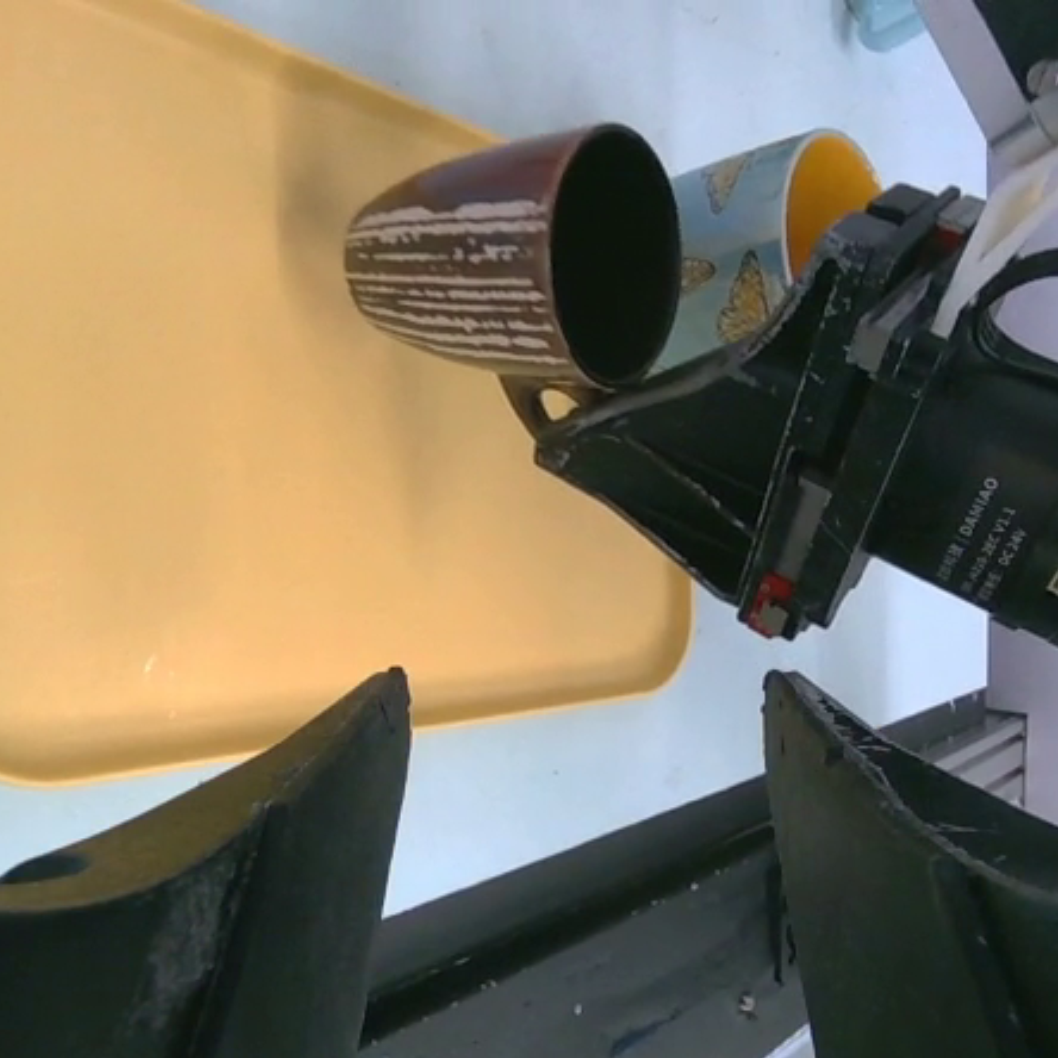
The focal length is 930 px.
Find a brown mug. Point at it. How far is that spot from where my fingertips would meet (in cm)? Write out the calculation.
Where the fingertips would meet: pixel (582, 690), depth ≈ 14.9 cm
Brown mug: pixel (503, 251), depth ≈ 22.9 cm
Forward = object depth - fingertip depth = 22.9 - 14.9 = 8.0 cm
Right of the fingertips ≈ -2.0 cm
Down from the fingertips ≈ -9.9 cm
Distance = sqrt(forward^2 + right^2 + down^2) = sqrt(8.0^2 + (-2.0)^2 + (-9.9)^2) = 12.9 cm
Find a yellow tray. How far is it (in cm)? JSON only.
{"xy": [113, 477], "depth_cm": 26.2}
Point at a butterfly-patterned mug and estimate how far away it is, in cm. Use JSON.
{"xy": [766, 201], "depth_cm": 31.1}
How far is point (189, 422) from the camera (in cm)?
27.8
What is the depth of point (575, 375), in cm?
24.4
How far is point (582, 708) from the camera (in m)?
0.408
